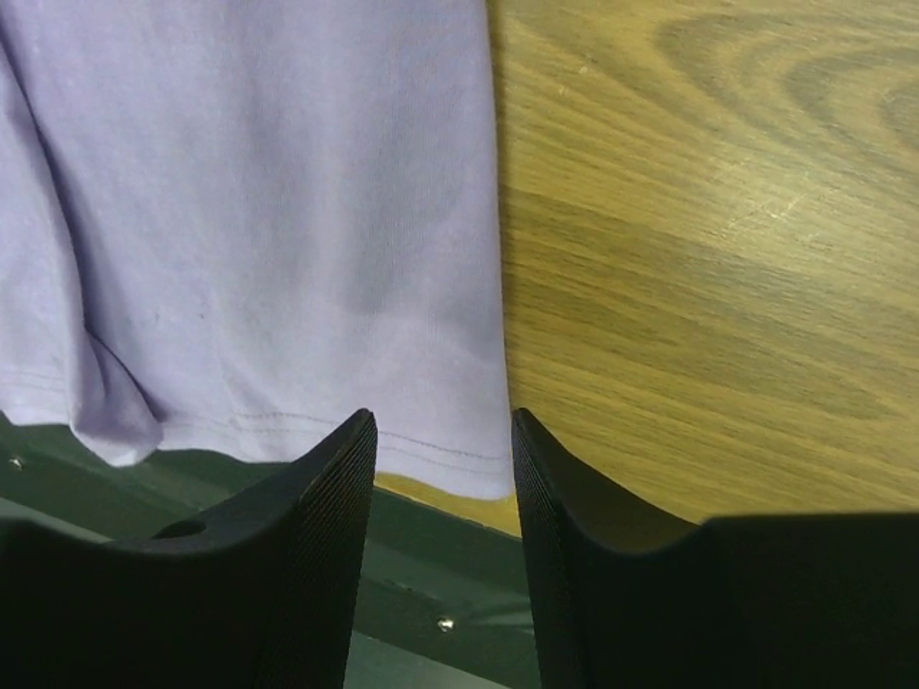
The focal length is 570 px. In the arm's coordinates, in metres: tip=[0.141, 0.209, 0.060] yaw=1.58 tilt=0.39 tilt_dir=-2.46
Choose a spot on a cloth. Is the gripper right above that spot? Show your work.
Cloth: pixel (250, 244)
Going straight down, the gripper lands at: (473, 350)
Gap right in the picture ≈ -0.072 m
Gap up in the picture ≈ 0.029 m
Picture right, in the arm's axes = (cos(yaw), sin(yaw)) = (cos(1.58), sin(1.58)) = (-0.009, 1.000)
Picture up, in the arm's axes = (-sin(yaw), cos(yaw)) = (-1.000, -0.009)
Move = gap right × picture right + gap up × picture up = -0.072 × (-0.009, 1.000) + 0.029 × (-1.000, -0.009) = (-0.028, -0.072) m
New position = tip + move = (0.141, 0.209) + (-0.028, -0.072) = (0.113, 0.137) m
Distance to move = √((-0.028)² + (-0.072)²) = 0.077 m
Lined up (within 0.02 m)? 0.077 ≥ 0.02, so no
